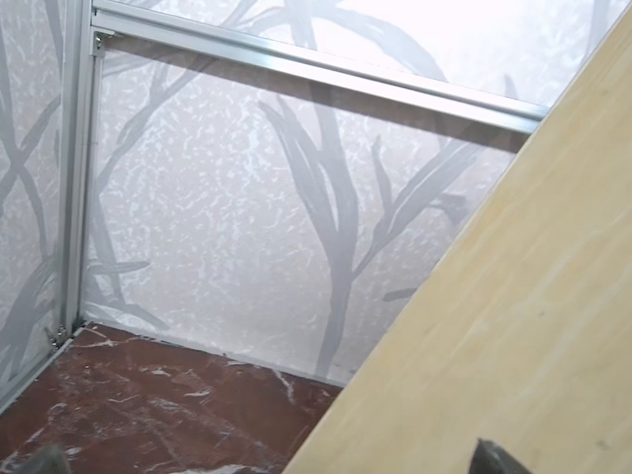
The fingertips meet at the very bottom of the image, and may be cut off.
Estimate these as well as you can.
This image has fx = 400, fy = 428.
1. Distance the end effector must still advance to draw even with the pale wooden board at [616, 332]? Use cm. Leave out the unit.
7.6
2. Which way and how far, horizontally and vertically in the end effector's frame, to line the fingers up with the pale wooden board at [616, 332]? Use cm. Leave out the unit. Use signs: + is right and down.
[15.3, 2.6]
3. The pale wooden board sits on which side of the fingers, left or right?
right
